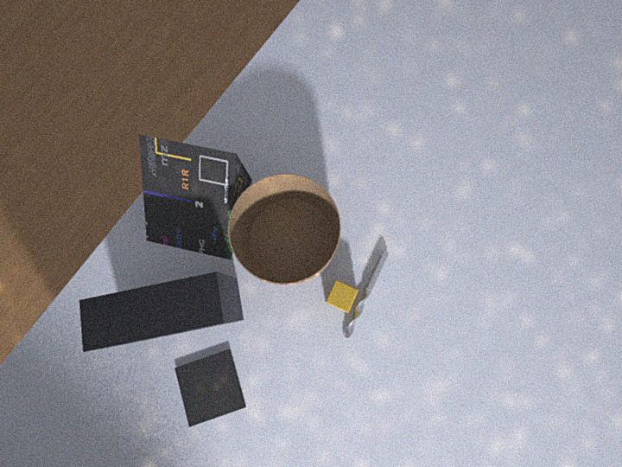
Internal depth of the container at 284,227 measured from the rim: 6.9 centimeters
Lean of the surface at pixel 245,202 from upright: 3 deg
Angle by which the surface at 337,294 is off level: 0 deg
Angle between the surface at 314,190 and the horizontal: 86 deg
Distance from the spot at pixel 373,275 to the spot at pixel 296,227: 10.6 centimeters
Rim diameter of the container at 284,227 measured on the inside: 11.2 centimeters
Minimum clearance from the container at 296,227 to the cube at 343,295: 1.7 centimeters
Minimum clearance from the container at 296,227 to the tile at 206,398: 9.1 centimeters
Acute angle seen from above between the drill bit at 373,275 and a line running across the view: 64 deg
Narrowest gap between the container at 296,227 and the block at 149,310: 2.1 centimeters
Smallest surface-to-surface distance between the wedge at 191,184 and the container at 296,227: 0.9 centimeters
